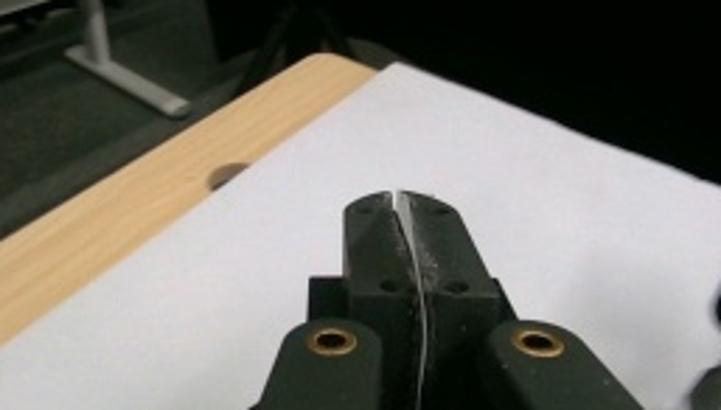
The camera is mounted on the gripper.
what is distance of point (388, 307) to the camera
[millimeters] approximately 83 millimeters
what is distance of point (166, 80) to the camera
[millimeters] approximately 1851 millimeters
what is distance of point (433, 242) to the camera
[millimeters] approximately 96 millimeters
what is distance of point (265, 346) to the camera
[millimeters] approximately 369 millimeters
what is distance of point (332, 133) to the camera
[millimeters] approximately 545 millimeters
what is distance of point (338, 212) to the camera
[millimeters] approximately 469 millimeters
